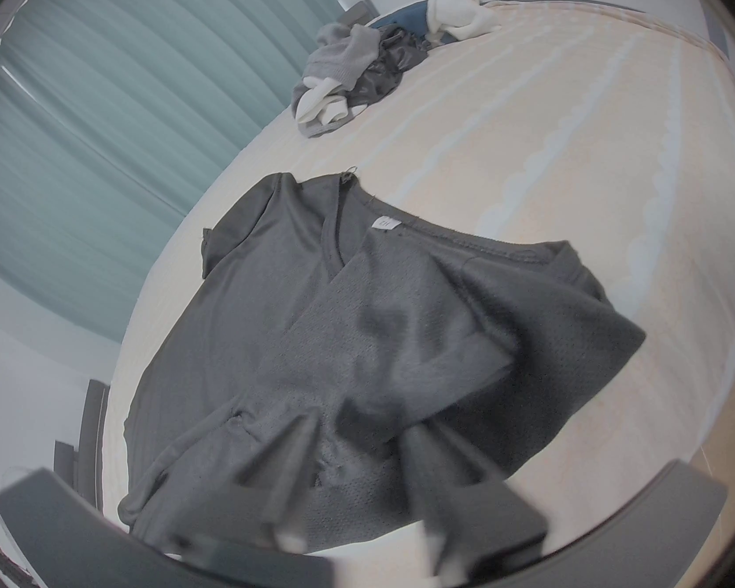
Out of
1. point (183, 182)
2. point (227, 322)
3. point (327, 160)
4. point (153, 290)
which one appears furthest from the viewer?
point (183, 182)

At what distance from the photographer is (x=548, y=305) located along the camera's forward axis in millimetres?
72

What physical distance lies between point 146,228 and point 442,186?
188.2 cm

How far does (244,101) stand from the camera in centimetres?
97.2

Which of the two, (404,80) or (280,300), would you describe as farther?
(404,80)

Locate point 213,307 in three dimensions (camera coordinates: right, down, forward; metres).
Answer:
(-0.183, 0.017, 0.237)

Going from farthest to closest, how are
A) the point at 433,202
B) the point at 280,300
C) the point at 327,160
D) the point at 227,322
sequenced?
the point at 327,160 > the point at 227,322 > the point at 280,300 > the point at 433,202

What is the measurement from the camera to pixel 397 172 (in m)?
0.176

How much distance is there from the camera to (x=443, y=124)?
0.176m

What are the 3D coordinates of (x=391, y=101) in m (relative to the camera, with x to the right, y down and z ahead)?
(0.038, -0.268, 0.259)

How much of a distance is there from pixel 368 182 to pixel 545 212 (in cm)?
14.2

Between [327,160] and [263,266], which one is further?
[327,160]

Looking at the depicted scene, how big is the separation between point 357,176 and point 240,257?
6.60 inches

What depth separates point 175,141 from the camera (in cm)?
91.1

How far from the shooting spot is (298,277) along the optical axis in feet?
0.573

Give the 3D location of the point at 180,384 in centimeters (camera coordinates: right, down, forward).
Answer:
(-22.1, 11.0, 21.0)

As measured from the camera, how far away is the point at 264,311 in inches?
7.07

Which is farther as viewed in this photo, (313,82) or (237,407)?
(313,82)

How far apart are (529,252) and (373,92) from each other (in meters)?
0.331

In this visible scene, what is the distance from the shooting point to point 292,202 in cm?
21.6

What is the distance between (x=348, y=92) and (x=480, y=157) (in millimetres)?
264

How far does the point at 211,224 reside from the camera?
0.450 metres

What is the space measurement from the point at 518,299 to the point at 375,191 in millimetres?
141
